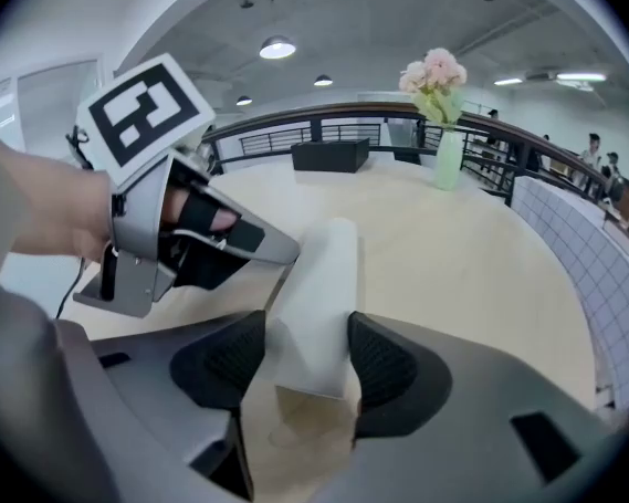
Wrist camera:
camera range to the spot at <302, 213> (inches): 10.6
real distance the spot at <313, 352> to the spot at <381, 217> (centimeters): 20.8
